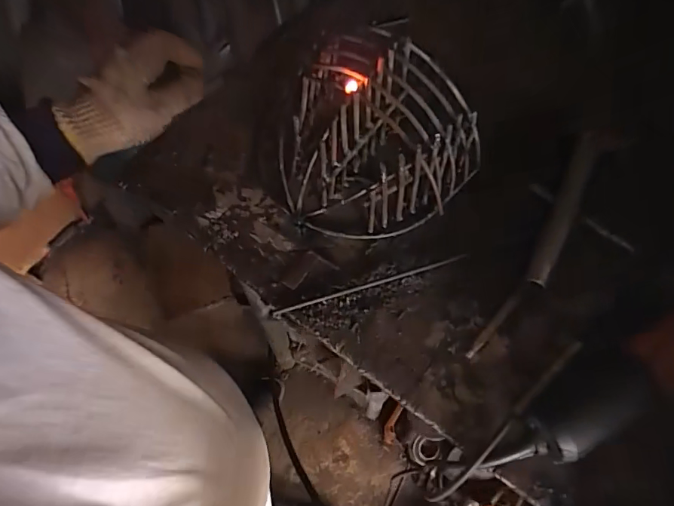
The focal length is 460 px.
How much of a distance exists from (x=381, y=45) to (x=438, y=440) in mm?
934

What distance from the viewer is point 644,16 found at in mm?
651

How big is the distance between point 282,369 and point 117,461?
1.048 metres

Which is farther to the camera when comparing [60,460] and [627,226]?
[627,226]

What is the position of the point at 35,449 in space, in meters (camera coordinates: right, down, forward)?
(-0.145, 0.095, 0.224)

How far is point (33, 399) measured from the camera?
0.777 feet

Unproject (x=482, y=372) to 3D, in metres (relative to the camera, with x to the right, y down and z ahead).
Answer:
(0.142, 0.116, 0.427)

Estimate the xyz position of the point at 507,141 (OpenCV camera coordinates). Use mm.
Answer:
(338, -217, 895)

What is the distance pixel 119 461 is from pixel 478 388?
306 mm

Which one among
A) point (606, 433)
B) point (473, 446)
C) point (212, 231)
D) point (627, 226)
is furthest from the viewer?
point (627, 226)

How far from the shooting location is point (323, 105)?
54.6cm

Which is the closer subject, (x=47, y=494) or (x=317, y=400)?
(x=47, y=494)

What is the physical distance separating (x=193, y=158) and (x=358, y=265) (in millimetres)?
233

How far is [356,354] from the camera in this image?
0.432 metres

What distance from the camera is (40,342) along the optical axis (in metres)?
0.257

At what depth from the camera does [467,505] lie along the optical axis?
1051 millimetres

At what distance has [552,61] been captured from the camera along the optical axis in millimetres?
712

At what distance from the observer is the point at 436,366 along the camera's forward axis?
42.6cm

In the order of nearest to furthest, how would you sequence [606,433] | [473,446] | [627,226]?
[606,433] → [473,446] → [627,226]

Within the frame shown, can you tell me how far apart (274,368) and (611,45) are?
3.417 feet

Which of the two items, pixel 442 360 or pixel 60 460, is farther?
pixel 442 360

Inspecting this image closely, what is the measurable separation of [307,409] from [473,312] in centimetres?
93.8

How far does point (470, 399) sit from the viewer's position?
41.6cm
